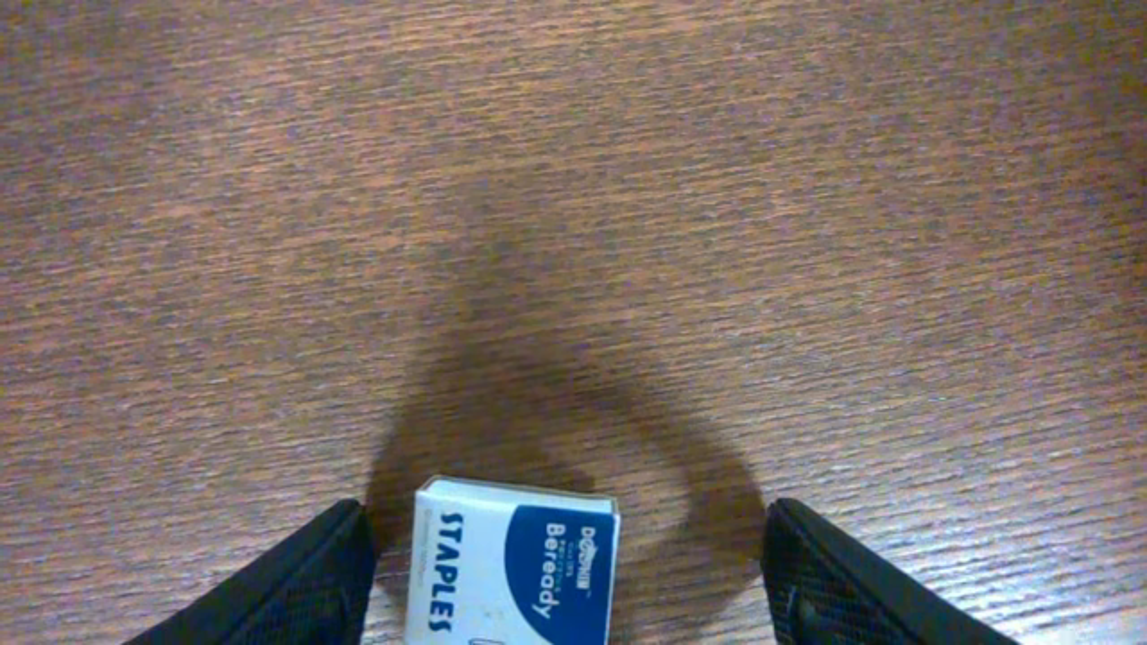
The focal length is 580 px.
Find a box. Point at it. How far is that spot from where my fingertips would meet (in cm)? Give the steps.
Where the fingertips would meet: at (568, 529), depth ≈ 9.5 cm
Box: at (515, 543), depth ≈ 8.5 cm
Ahead = object depth − fingertip depth = 8.5 − 9.5 = -1.0 cm
Right of the fingertips ≈ -0.8 cm
Down from the fingertips ≈ -0.2 cm
Total distance = √(ahead² + right² + down²) = √((-1.0)² + (-0.8)² + (-0.2)²) = 1.3 cm
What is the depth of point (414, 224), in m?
0.106
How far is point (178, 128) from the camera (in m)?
0.108
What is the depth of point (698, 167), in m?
0.107
